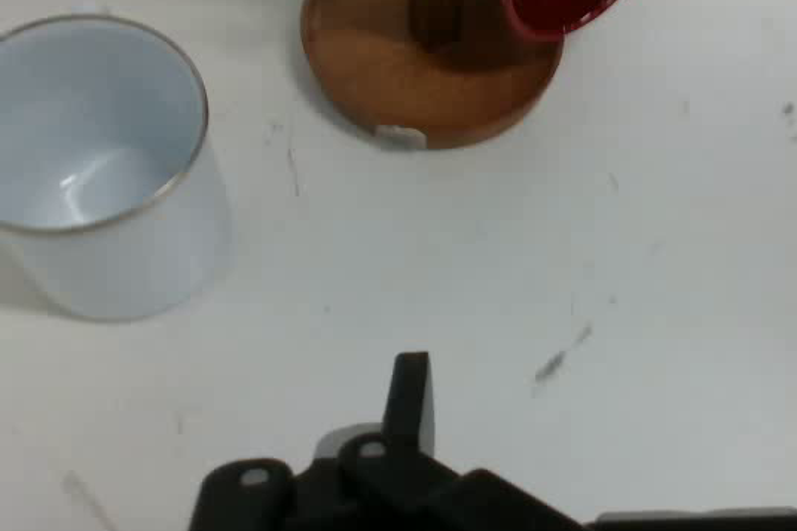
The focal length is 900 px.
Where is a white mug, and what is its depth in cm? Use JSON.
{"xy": [84, 234], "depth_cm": 35.4}
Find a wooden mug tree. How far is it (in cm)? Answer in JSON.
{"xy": [418, 55], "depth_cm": 50.1}
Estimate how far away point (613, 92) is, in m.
0.529
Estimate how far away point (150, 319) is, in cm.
44.0
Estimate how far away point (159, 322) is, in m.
0.440
